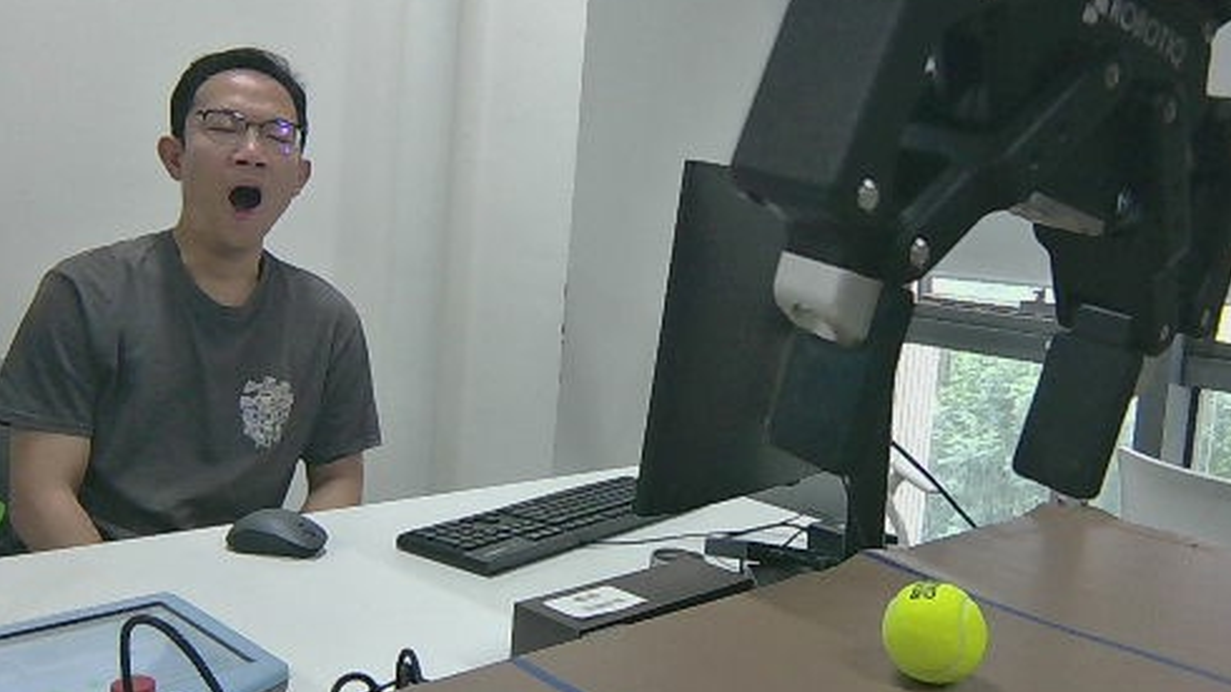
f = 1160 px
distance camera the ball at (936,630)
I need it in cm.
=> about 77.0 centimeters
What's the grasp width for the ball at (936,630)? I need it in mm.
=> about 68 millimeters
